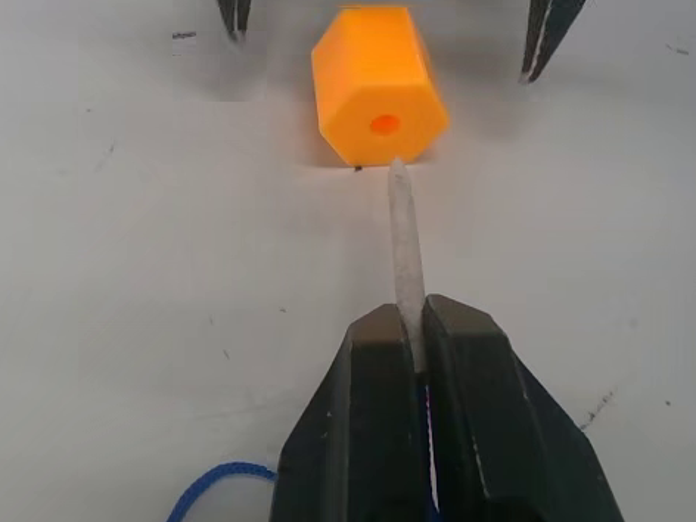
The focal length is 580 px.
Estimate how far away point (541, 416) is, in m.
0.069
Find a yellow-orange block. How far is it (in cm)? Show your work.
Location: (382, 112)
Endpoints: (369, 7), (388, 162)
Size in pixels = √((388 - 369)² + (162 - 7)²) = 156 px
Real size ≈ 3.7 cm
Depth = focal length × real size / size in pixels = 580 × 3.7 / 156 = 13.8 cm
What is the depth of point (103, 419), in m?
0.112
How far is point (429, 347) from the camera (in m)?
0.087
